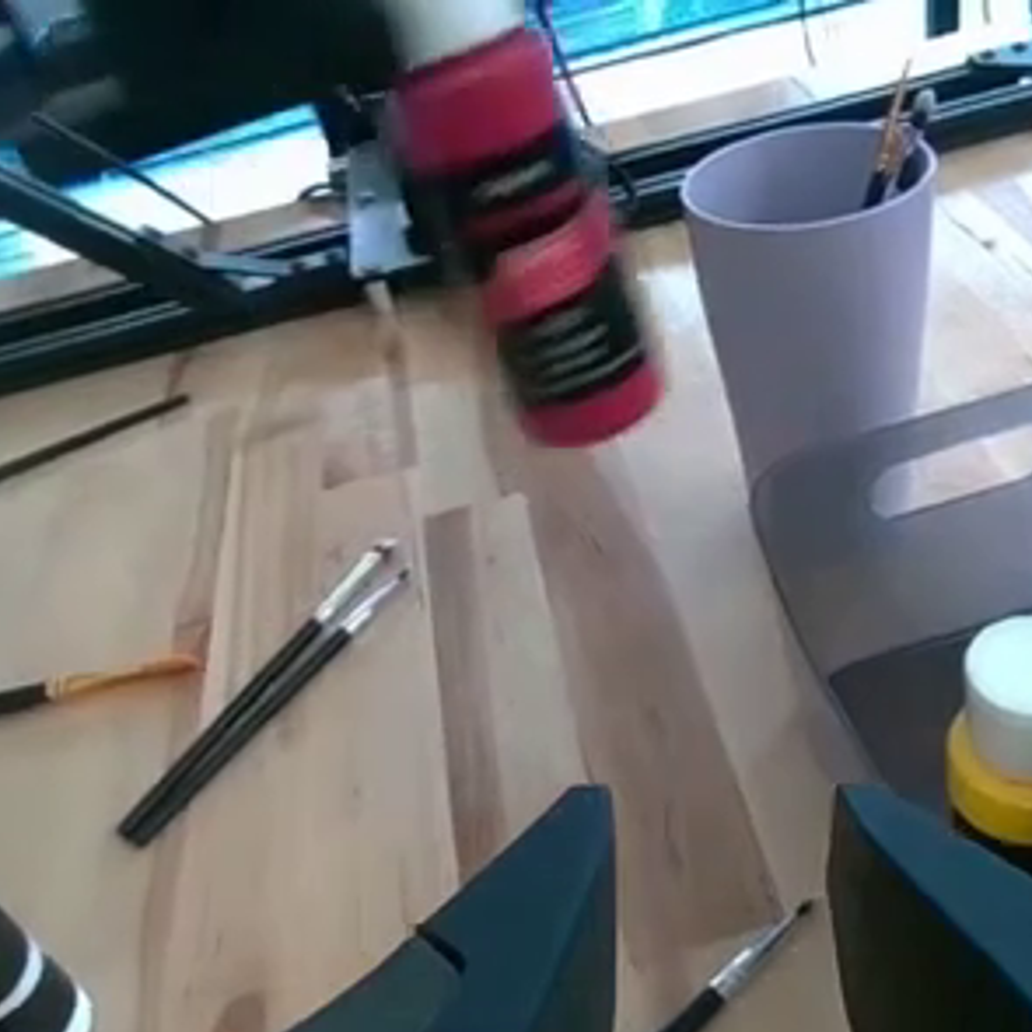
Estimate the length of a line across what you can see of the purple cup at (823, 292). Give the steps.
Actual size ≈ 7.3 cm
Endpoints: (707, 319), (928, 268)
Size in the image = √((928 - 707)² + (319 - 268)²) = 227 px
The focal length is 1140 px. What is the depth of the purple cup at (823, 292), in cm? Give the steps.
Distance from the camera = focal length × actual size / size in the image = 1140 × 7.3 / 227 = 36.7 cm
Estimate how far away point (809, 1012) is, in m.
0.285
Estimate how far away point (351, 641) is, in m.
0.422
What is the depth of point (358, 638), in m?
0.423
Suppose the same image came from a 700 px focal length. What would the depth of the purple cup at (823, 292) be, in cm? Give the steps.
Distance from the camera = focal length × actual size / size in the image = 700 × 7.3 / 227 = 22.5 cm
